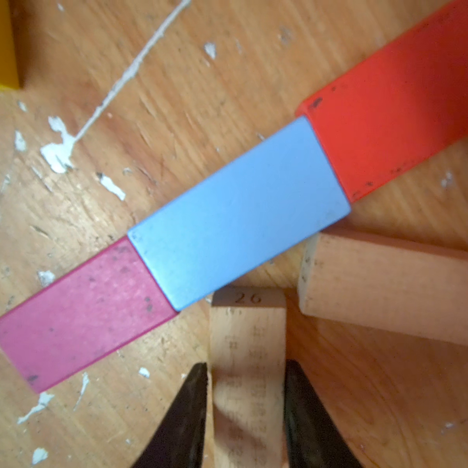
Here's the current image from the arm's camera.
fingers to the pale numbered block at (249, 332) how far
24 millimetres.
